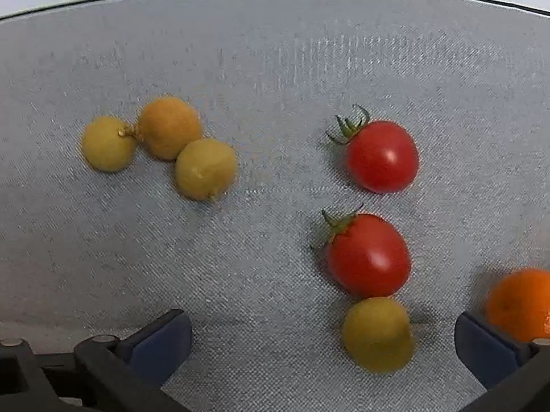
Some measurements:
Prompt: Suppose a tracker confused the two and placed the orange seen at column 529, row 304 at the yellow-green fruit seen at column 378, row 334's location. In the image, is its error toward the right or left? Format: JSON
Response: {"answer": "left"}

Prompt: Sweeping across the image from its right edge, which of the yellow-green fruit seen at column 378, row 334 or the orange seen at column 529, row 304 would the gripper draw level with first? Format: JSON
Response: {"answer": "the orange"}

